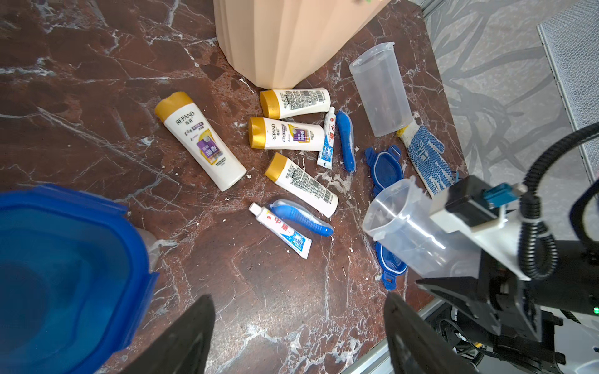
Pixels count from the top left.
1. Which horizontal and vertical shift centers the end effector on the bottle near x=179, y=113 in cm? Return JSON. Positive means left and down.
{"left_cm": 14, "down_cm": -5}
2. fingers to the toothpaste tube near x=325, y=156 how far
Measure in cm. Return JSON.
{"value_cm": 28}
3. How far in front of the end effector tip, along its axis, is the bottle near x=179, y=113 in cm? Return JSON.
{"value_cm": 19}
